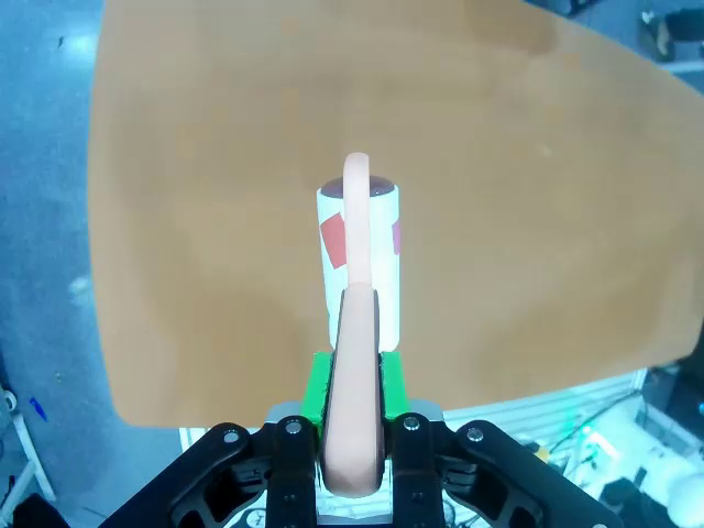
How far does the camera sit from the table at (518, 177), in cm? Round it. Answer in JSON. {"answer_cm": 49}
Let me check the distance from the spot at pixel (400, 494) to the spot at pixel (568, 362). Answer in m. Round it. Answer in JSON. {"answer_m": 0.63}
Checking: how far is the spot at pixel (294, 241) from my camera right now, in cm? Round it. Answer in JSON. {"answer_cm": 45}
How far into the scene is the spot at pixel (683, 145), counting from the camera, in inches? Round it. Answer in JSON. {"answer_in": 22}
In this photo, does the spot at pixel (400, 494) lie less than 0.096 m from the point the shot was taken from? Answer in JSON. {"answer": true}
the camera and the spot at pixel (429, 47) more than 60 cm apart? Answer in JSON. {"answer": false}
